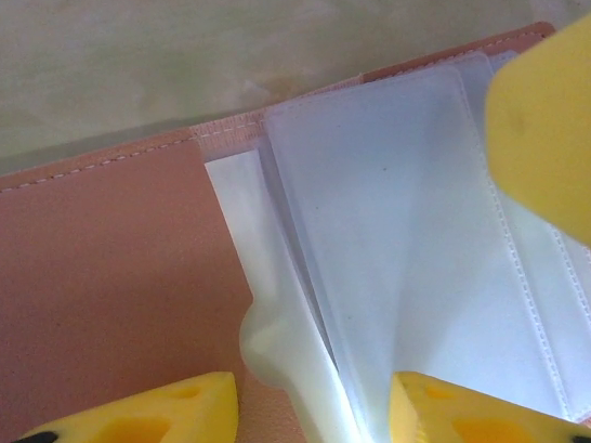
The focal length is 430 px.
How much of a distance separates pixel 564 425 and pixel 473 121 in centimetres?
7.8

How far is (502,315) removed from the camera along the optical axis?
0.11 m

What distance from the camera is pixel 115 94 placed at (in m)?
0.10

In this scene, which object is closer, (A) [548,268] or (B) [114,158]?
(B) [114,158]

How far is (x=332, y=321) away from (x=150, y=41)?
0.08 meters

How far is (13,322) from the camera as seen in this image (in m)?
0.09

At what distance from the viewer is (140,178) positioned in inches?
3.80

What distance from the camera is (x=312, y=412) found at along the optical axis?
3.90 inches

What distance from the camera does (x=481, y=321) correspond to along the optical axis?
0.354 ft

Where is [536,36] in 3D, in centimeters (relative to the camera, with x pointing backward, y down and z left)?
(-12.6, -5.6, -7.2)

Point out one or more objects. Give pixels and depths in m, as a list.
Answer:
- card holder [90, 276]: 0.092 m

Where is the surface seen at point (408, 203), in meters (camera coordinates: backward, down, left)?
(-0.106, -0.005, -0.028)

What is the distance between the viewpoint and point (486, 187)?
11.2 centimetres

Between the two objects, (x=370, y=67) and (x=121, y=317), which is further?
(x=370, y=67)

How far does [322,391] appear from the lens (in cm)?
10.0

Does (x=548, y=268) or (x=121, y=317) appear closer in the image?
(x=121, y=317)

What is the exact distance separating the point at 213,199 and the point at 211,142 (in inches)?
0.54

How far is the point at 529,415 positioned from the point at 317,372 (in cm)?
4.7
